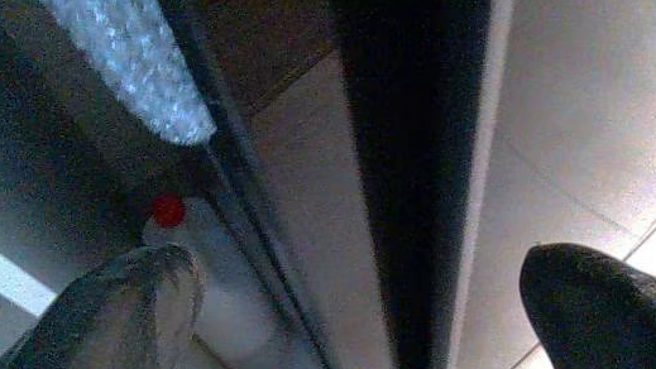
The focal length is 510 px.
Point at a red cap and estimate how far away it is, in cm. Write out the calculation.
Position in the image: (167, 206)
Edge pixels: (153, 210), (185, 210)
Apparent span = 185 - 153 = 32 px
True span ≈ 3.5 cm
Depth = focal length · true span / apparent span = 510 · 3.5 / 32 = 55.8 cm
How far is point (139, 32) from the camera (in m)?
0.182
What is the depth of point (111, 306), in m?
0.069
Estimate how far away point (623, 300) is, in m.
0.074
